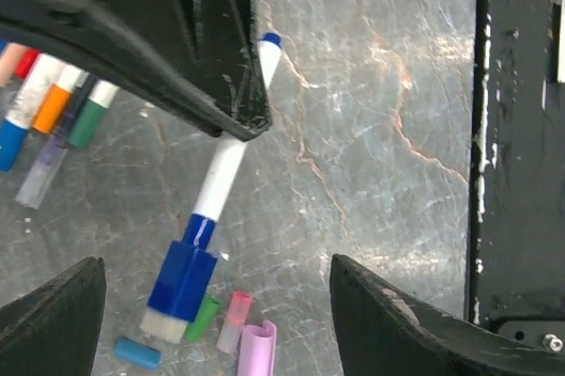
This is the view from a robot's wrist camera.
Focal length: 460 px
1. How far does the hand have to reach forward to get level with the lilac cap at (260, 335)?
About 4.3 centimeters.
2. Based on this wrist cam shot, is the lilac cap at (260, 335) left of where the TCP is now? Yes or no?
no
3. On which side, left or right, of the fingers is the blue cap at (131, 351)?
Should be left.
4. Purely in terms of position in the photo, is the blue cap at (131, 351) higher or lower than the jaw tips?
In the photo, the blue cap at (131, 351) appears lower than the jaw tips.
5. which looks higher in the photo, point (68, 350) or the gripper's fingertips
In the photo, the gripper's fingertips appear higher than point (68, 350).
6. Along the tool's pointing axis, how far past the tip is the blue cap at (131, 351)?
3.9 centimeters or so.
